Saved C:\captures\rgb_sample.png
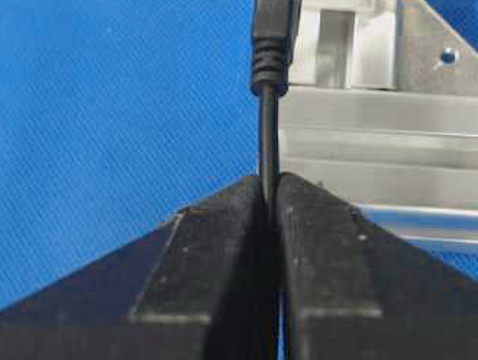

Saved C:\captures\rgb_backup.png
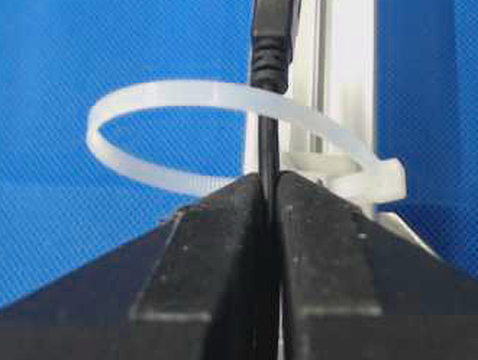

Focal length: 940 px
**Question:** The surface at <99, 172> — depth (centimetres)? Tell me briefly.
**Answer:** About 24.1 centimeters from the camera.

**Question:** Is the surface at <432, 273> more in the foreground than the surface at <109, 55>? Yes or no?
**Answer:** Yes

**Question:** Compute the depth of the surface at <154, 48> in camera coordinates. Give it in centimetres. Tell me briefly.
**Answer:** 25.6 centimeters.

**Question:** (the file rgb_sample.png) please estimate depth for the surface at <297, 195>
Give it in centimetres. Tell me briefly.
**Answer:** 13.7 centimeters.

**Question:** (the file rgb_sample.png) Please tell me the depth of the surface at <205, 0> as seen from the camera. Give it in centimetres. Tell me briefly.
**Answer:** 26.4 centimeters.

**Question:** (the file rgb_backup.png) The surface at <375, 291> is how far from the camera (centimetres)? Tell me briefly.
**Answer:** Estimated at 9.0 centimeters.

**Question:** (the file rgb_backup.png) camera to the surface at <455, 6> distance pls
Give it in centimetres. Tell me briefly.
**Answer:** 25.3 centimeters.

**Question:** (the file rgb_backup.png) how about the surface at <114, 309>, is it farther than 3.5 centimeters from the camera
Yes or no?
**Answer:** Yes

